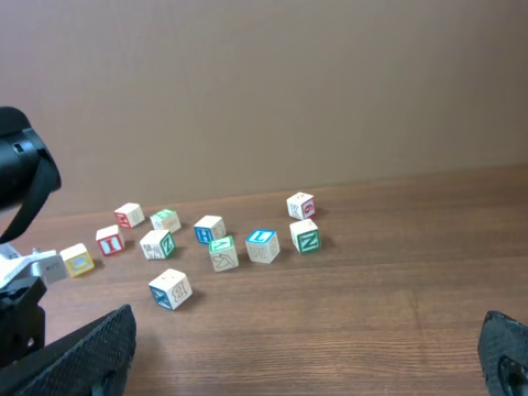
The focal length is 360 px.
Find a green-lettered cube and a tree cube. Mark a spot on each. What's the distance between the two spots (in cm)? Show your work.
Green-lettered cube: pixel (305, 230), depth ~ 45.1 cm
Tree cube: pixel (158, 241), depth ~ 48.1 cm
Offset in the image plane ~ 19.9 cm
Depth offset = 48.1 - 45.1 = 3.0 cm
Total distance = sqrt(offset in the image plane**2 + depth offset**2) = sqrt(19.9**2 + 3.0**2) = 20.1 cm
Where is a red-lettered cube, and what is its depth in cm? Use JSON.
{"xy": [109, 238], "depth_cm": 51.8}
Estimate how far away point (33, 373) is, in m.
0.062
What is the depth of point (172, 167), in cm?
64.0
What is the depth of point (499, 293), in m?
0.342
